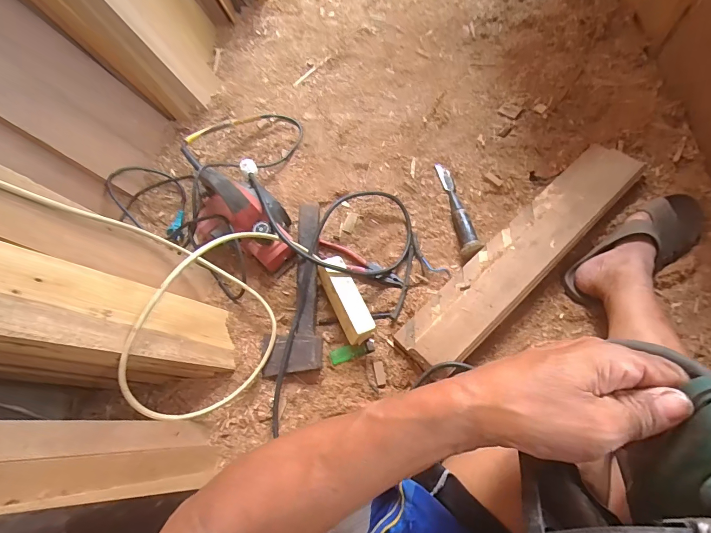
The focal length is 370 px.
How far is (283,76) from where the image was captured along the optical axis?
1.02 metres

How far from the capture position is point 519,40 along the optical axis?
41.34 inches

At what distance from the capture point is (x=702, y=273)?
0.67 meters

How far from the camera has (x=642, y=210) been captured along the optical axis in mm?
699

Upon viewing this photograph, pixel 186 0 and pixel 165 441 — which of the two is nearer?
pixel 165 441

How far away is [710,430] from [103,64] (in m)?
1.18

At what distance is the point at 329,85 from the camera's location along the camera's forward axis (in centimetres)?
98.5

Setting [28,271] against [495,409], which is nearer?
[495,409]

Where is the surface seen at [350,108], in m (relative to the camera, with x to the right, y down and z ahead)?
(-0.012, -0.408, 0.942)

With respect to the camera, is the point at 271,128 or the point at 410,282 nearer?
the point at 410,282

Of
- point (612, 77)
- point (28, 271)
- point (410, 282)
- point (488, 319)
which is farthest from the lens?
point (612, 77)

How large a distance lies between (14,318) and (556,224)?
0.84 meters

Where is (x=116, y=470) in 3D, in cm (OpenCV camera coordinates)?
(-29.5, 25.2, 45.1)

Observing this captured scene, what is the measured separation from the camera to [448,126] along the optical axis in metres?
0.90

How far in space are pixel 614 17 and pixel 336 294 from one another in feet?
3.42

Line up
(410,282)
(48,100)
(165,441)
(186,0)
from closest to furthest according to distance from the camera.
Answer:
(165,441) < (410,282) < (48,100) < (186,0)

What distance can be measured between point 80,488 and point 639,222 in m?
0.93

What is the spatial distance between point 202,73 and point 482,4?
0.87 metres

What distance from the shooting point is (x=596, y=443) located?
0.638 ft

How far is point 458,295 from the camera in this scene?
26.50 inches

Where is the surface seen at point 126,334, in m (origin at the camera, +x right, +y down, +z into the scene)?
(-0.320, 0.096, 0.511)

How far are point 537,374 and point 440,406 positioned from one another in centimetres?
6.1

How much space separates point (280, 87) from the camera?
3.256 feet
